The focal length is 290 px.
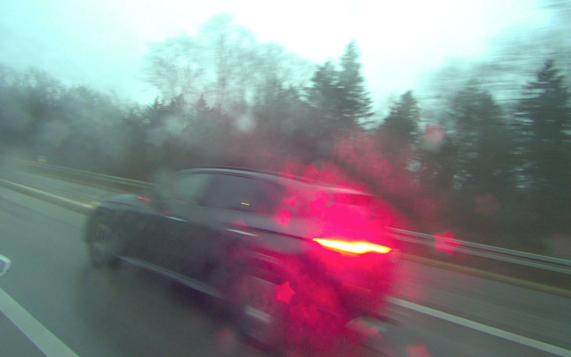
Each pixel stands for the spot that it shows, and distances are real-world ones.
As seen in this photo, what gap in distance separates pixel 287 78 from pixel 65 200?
1216cm

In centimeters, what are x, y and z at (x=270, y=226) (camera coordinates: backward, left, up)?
(-290, 16, -38)

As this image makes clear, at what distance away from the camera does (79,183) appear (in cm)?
1823

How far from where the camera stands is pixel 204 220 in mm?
3188

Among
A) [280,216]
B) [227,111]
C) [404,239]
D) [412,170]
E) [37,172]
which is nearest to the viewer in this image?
[404,239]

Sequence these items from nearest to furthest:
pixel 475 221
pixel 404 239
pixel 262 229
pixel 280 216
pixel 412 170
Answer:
1. pixel 404 239
2. pixel 262 229
3. pixel 280 216
4. pixel 475 221
5. pixel 412 170

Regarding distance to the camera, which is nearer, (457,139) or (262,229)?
(262,229)

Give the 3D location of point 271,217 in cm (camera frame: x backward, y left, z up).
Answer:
(-289, 15, -29)

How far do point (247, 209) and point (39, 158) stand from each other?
85.0ft

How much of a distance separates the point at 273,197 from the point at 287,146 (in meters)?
34.5

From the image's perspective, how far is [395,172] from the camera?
1517cm

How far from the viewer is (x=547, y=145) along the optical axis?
17.8 metres

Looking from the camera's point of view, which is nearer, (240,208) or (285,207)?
(285,207)

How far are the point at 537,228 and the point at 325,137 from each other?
49.9 metres

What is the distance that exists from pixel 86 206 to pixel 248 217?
910 cm

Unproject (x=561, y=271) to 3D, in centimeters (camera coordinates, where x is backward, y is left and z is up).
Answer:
(-681, -636, -190)

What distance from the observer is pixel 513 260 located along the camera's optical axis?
23.9ft

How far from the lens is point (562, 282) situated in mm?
9945

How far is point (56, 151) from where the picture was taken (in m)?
21.3

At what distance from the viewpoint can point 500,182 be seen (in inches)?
963

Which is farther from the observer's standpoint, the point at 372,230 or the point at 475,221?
the point at 475,221

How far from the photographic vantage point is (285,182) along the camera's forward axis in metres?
2.97

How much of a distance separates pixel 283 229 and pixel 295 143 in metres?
64.1
